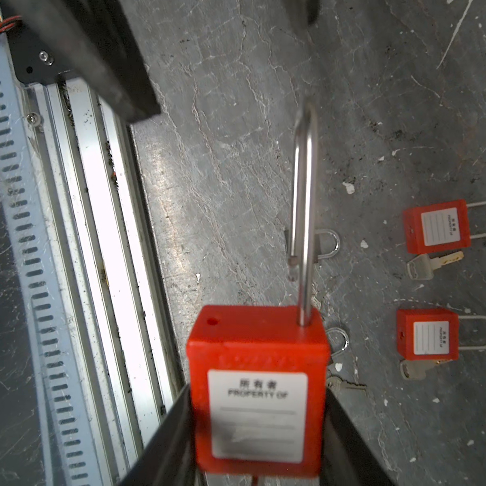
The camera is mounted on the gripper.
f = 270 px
- Which object has the smaller footprint in reality, the white paper label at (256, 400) or the red padlock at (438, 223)?
= white paper label
- Where is the white paper label relative to the key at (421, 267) in the image, left or right?
= left
- Relative to the key at (421, 267), how far left/right, up/down and forward/back is the red padlock at (438, 223), using the camera's directions? Measure in m.
= right by 0.002, then up by 0.037, then back by 0.020
